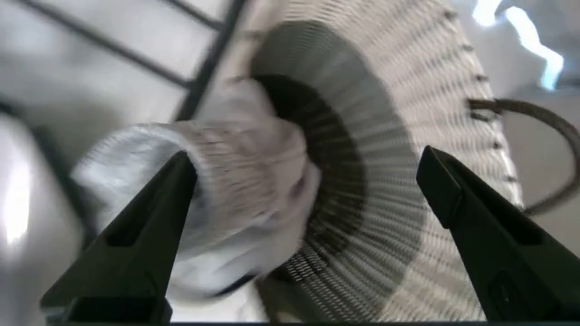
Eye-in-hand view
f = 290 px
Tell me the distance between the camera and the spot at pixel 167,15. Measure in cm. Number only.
60.1
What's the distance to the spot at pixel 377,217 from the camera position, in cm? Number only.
55.9
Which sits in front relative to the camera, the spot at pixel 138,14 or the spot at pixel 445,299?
spot at pixel 445,299
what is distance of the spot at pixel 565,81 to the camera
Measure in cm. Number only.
98.1
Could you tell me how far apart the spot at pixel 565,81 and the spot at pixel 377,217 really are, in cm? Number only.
96.0
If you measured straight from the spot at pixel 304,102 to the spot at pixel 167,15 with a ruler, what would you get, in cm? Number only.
34.1
